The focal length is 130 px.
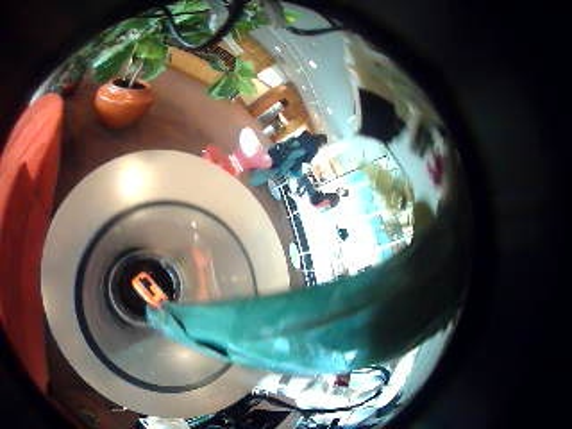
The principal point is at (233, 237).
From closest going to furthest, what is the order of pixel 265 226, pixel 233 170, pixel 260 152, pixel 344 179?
pixel 265 226 → pixel 260 152 → pixel 233 170 → pixel 344 179

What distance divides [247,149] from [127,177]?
49.35 inches

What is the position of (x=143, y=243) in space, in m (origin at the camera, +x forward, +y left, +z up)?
(0.211, 0.159, -0.011)

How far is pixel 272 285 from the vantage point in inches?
21.84

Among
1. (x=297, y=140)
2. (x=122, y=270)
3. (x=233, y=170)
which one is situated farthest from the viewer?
(x=297, y=140)

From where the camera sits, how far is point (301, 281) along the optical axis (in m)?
2.697

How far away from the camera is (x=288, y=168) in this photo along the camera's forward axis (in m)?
2.103

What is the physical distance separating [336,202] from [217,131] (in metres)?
2.703

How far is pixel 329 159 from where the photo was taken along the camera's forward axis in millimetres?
3952

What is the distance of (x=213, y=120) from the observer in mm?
2246

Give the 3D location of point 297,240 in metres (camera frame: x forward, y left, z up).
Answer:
(3.091, -1.580, -0.065)

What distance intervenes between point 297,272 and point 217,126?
3558 millimetres

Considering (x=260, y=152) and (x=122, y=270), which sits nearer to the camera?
(x=122, y=270)

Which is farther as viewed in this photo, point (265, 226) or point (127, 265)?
point (265, 226)

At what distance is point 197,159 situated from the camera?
45.8cm

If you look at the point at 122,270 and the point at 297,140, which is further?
the point at 297,140

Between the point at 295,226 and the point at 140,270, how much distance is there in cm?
346.1

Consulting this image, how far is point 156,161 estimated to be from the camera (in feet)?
1.086

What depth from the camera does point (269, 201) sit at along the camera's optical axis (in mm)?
2681

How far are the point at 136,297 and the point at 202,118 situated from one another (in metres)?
3.035

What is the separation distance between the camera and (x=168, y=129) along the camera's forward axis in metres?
1.337

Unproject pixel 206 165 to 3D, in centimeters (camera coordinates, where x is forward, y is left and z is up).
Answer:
(48.3, 10.6, 28.7)

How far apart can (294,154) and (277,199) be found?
126.2 cm
